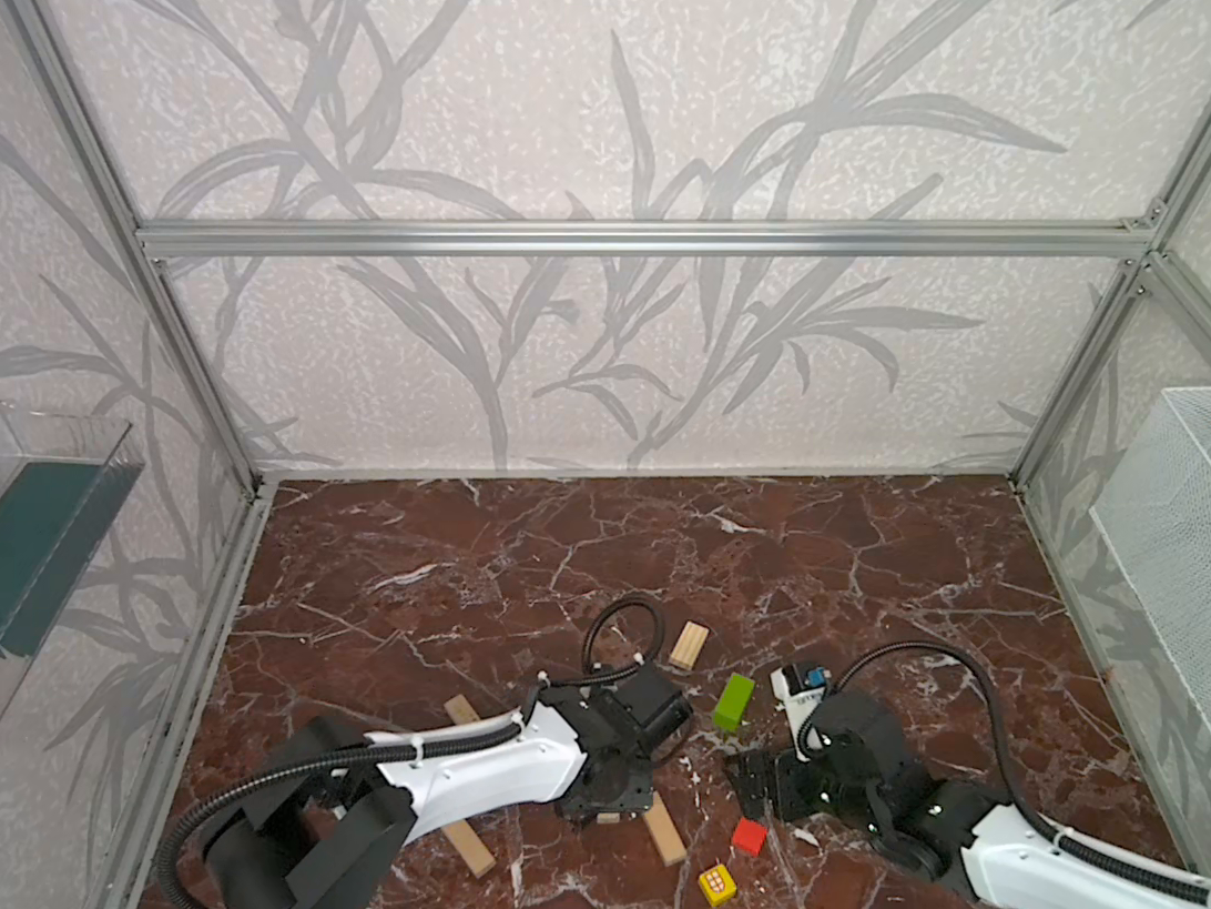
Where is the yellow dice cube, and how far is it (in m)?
(718, 885), 0.839 m
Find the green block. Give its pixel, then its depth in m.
(733, 699), 0.977 m
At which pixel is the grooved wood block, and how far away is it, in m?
(693, 636), 1.042 m
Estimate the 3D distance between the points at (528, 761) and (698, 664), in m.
0.484
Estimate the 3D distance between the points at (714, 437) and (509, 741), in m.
0.764
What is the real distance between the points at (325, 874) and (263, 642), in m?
0.665
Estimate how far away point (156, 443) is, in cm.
105.4
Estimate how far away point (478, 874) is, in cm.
86.2
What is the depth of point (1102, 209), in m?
0.967
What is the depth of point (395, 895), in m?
0.854
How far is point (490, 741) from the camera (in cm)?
56.6
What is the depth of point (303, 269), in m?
1.017
